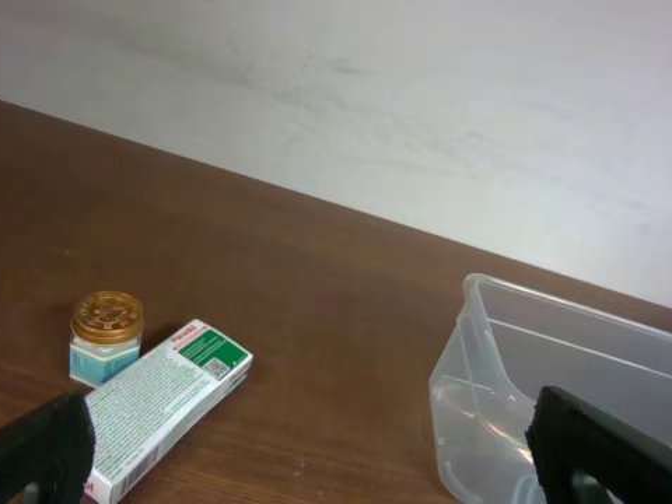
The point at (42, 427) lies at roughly 7.6 cm from the camera.
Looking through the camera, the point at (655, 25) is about 52.1 cm away.
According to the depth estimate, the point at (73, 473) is 8.5 cm from the camera.
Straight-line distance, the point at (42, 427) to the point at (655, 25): 66.7 cm.
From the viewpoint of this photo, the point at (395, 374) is 37.4 cm away.
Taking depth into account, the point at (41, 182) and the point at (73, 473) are 46.2 cm apart.
